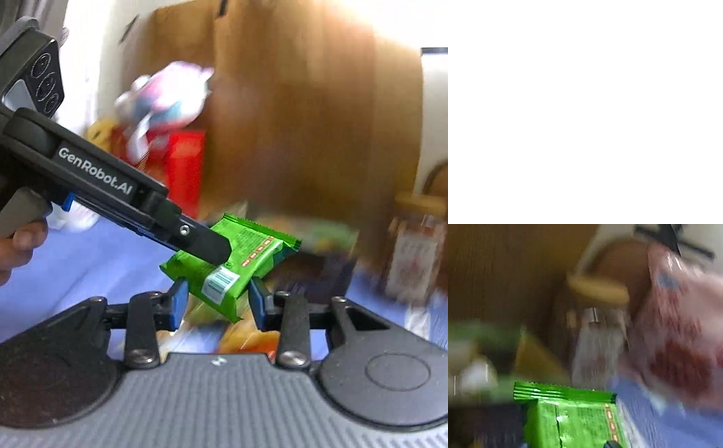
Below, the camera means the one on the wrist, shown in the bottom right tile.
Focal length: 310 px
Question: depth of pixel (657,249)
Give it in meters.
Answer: ~0.502 m.

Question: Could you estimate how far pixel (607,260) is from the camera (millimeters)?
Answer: ~480 mm.

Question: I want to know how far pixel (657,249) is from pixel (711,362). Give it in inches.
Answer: ~8.0 in.

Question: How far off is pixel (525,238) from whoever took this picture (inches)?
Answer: ~15.5 in.

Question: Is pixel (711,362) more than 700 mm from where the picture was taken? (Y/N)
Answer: N.

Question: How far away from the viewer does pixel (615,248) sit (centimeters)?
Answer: ~47.9 cm.

